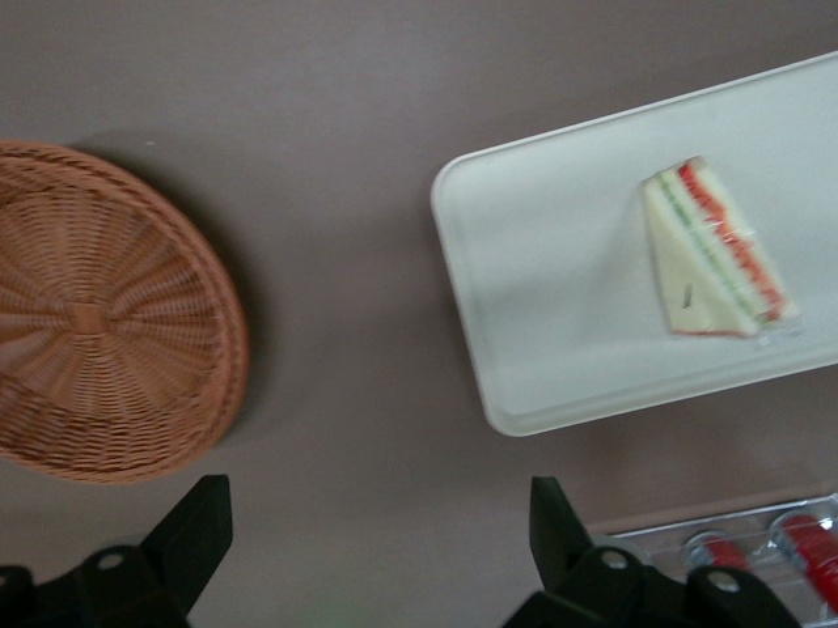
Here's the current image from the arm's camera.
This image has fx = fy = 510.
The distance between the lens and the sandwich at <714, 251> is 370 mm.
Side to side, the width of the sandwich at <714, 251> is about 84 mm.
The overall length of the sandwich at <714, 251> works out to 143 mm.
